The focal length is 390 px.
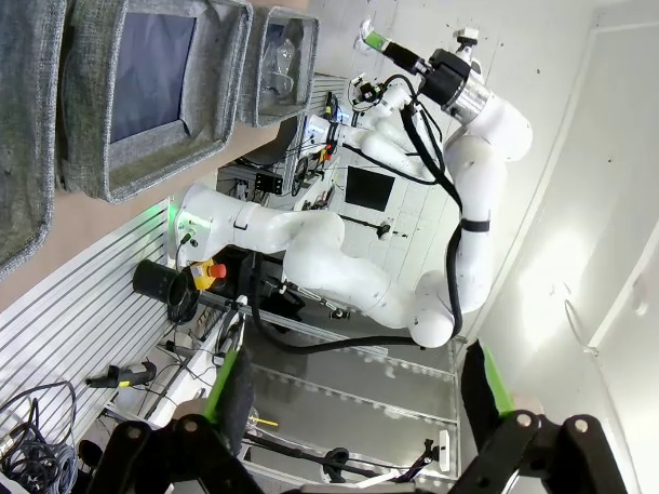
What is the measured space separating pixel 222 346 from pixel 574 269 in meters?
2.35

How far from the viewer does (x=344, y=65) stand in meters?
3.20

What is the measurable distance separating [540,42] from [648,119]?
1.41 metres

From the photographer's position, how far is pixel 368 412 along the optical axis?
296.5cm

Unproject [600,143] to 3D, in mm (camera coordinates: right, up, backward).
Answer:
(1965, 768, -2308)

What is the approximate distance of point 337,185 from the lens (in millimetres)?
3078

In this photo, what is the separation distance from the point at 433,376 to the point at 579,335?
1.77m

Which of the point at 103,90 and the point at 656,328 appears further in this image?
the point at 656,328

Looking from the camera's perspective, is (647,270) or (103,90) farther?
(647,270)

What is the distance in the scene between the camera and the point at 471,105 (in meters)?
0.60

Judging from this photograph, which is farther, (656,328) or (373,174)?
(373,174)

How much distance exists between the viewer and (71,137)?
300 millimetres

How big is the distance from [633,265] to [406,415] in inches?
83.20

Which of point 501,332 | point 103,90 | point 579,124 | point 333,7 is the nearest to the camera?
point 103,90

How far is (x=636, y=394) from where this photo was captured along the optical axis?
1346 mm

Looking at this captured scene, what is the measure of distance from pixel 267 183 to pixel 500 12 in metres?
2.50

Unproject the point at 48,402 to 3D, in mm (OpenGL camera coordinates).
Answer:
(-511, -277, -537)

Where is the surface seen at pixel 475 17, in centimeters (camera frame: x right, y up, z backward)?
(122.2, 193.9, -275.2)

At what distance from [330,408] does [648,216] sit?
102.57 inches

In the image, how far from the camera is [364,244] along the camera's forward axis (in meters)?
3.92

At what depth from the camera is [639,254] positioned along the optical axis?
164.1 centimetres

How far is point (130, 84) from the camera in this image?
394 millimetres

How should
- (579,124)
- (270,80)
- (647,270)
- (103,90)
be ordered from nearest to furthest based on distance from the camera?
(103,90), (270,80), (647,270), (579,124)
